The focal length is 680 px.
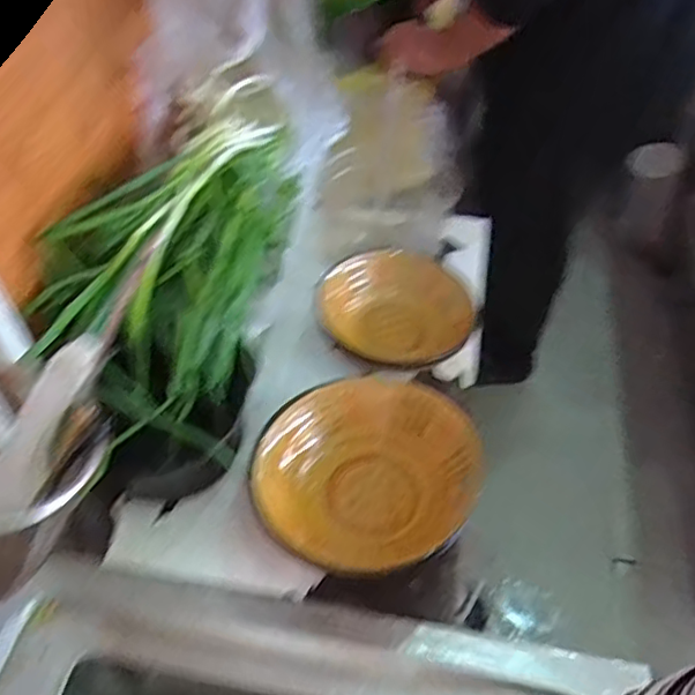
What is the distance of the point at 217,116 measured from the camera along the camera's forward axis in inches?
32.47

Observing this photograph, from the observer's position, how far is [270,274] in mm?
744

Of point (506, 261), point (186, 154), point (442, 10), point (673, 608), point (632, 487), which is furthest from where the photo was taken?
point (506, 261)

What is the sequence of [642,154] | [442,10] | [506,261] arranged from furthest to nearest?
[506,261] → [642,154] → [442,10]

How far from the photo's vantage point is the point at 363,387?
0.652 m

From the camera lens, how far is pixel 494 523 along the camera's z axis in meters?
1.427

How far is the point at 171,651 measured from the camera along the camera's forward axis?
581mm

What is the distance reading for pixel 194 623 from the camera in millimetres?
595

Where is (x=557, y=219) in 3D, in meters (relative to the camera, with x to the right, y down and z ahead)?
(0.521, -0.317, 1.697)

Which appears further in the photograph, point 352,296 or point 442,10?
point 442,10

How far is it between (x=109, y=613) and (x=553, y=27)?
1206 mm

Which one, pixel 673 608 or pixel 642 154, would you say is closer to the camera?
pixel 673 608

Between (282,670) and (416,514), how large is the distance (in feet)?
0.563

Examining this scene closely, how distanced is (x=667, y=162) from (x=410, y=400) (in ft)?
4.182

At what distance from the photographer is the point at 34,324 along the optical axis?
65.3cm

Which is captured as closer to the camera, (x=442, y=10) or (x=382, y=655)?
(x=382, y=655)

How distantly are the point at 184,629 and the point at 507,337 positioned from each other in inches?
53.26

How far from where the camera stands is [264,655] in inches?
22.66

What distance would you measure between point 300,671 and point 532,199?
1.364m

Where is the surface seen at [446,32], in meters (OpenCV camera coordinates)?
(0.164, -0.522, 1.133)

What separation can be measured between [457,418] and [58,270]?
1.355ft

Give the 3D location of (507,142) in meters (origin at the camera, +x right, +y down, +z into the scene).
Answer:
(0.364, -0.466, 1.553)

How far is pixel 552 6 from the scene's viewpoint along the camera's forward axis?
1194 mm
